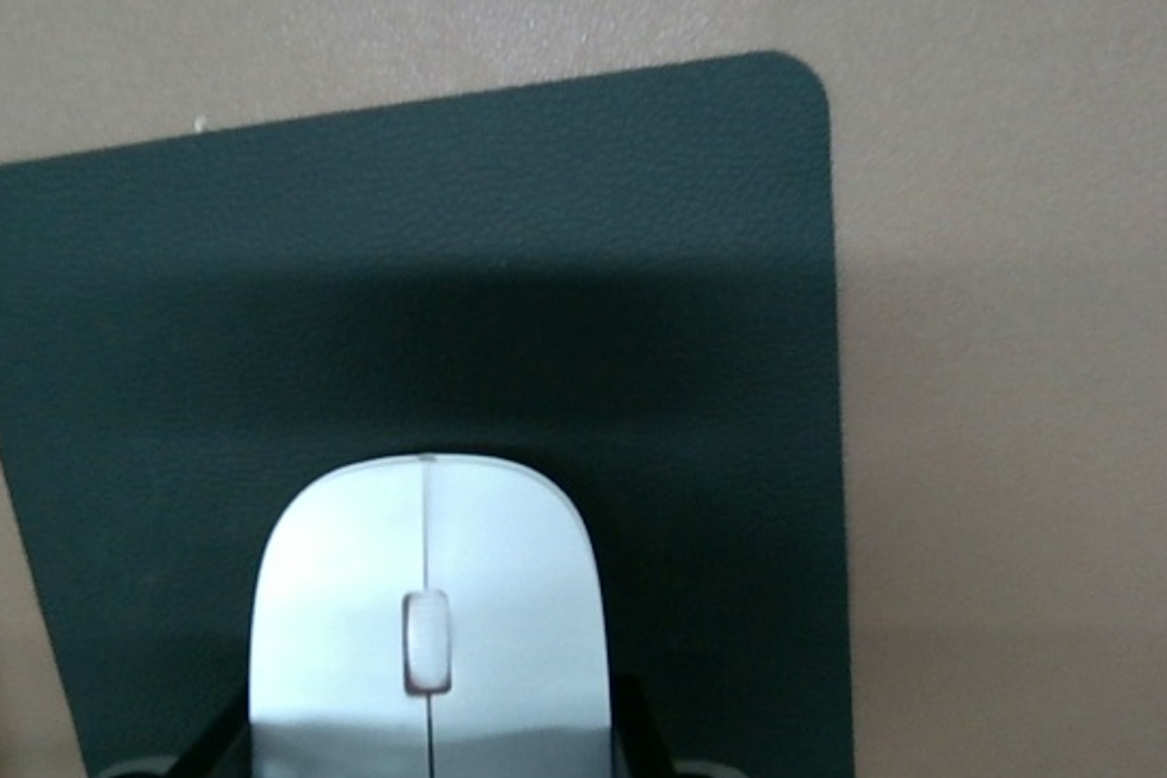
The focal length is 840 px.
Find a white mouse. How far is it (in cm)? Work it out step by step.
Pixel: (428, 666)
Edge pixels: (251, 680), (608, 680)
Span in pixels = 608 − 251 = 357 px
Actual span ≈ 5.8 cm
Depth = focal length × actual span / span in pixels = 840 × 5.8 / 357 = 13.6 cm
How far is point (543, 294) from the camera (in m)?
0.151
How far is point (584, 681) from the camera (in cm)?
13.5
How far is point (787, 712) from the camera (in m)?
0.167
